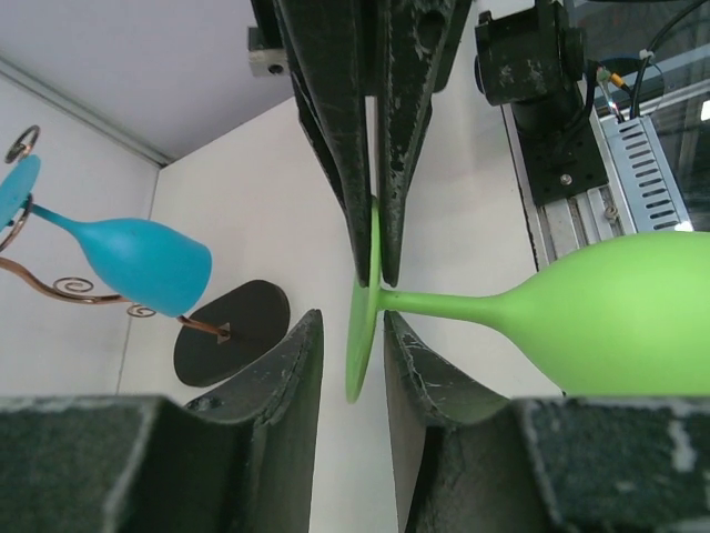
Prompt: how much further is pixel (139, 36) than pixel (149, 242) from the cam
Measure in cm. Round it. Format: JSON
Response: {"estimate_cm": 31}

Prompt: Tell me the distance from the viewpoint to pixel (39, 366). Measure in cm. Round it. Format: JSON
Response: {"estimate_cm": 68}

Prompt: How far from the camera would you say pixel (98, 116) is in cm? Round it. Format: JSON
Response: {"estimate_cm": 84}

